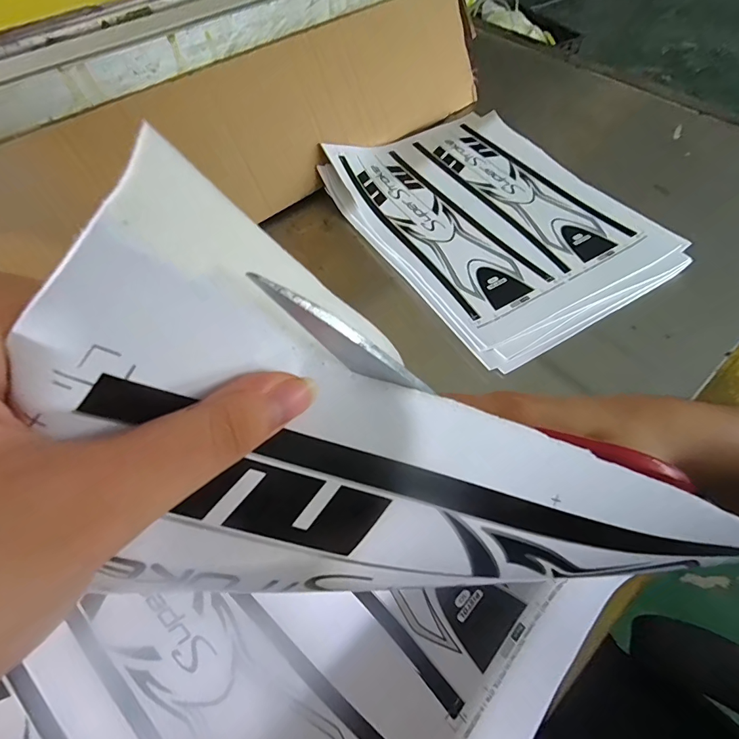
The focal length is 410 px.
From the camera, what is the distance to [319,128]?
1.551 feet

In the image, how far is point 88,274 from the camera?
69 mm

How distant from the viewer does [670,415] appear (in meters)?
0.21

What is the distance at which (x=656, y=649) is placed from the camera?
34.6 centimetres

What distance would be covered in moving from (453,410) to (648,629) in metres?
0.38

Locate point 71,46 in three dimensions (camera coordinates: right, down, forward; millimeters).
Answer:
(-195, -210, 270)

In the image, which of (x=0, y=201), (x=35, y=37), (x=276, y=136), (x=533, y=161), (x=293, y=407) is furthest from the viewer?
(x=533, y=161)

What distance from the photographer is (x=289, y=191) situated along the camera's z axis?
0.47m

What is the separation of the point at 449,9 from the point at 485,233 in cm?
33.2

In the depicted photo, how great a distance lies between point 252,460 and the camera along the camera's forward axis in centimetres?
10.7

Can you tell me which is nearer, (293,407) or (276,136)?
(293,407)

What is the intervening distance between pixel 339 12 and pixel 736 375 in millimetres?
432

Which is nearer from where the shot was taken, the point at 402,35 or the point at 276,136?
the point at 276,136

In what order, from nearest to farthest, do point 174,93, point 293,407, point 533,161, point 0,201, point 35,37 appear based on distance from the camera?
1. point 293,407
2. point 35,37
3. point 0,201
4. point 174,93
5. point 533,161

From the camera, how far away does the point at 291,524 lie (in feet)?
0.34

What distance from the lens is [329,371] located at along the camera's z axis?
0.399 ft

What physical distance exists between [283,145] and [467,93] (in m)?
0.30

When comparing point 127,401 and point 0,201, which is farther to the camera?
point 0,201

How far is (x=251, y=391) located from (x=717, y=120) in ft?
2.35

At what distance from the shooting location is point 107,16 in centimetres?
28.5

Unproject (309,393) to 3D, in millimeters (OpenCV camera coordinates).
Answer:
(-16, 6, 111)

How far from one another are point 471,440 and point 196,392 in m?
0.08

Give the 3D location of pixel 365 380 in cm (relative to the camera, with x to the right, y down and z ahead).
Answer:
(-0.1, 0.3, 12.6)
